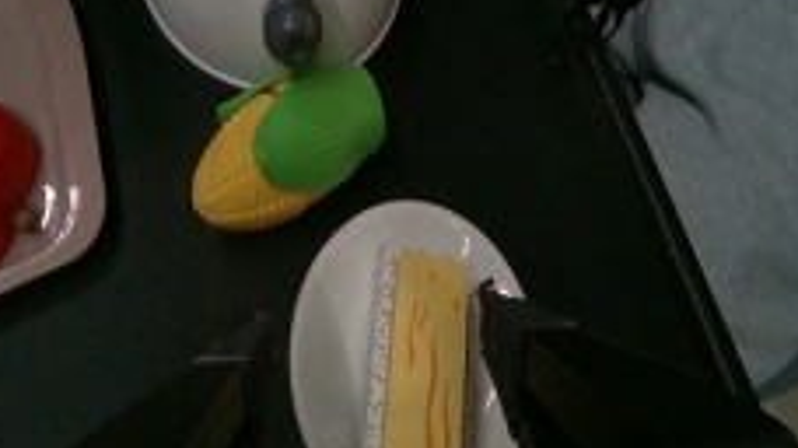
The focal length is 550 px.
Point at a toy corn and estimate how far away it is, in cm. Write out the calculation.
Position in the image: (281, 145)
Opposite edges: (195, 191), (380, 99)
Size in the image = √((380 - 195)² + (191 - 99)²) = 207 px
Actual size ≈ 7.0 cm
Depth = focal length · actual size / size in the image = 550 · 7.0 / 207 = 18.6 cm
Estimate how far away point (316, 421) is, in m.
0.19
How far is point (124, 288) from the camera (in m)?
0.20
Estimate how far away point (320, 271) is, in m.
0.20
